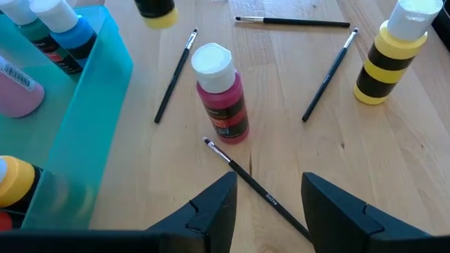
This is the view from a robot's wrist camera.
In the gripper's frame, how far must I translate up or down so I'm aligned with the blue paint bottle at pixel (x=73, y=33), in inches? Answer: The TCP, moving up or down in the gripper's own frame to center on the blue paint bottle at pixel (x=73, y=33), needs to go 2.8 inches up.
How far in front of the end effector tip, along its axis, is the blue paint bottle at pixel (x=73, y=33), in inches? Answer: 5.7 inches forward.
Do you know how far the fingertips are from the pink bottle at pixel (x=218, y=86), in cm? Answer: 8.5 centimeters, roughly.
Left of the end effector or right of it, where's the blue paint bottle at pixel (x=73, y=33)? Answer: It's left for the blue paint bottle at pixel (x=73, y=33).
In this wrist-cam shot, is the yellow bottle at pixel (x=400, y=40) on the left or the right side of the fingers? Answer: right
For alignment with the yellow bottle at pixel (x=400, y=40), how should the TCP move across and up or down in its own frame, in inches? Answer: The alignment correction needed for the yellow bottle at pixel (x=400, y=40) in the tool frame is 4.1 inches right and 2.5 inches up.
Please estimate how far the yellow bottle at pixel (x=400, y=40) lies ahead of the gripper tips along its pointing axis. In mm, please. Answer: Still 98 millimeters.
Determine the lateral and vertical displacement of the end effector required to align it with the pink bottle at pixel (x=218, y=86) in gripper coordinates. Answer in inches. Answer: The alignment correction needed for the pink bottle at pixel (x=218, y=86) in the gripper's frame is 1.1 inches left and 1.3 inches up.
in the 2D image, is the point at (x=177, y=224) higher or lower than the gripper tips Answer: In the 2D image, the point at (x=177, y=224) appears lower than the gripper tips.
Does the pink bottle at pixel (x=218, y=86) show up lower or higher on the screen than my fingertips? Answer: In the picture, the pink bottle at pixel (x=218, y=86) appears higher than the fingertips.
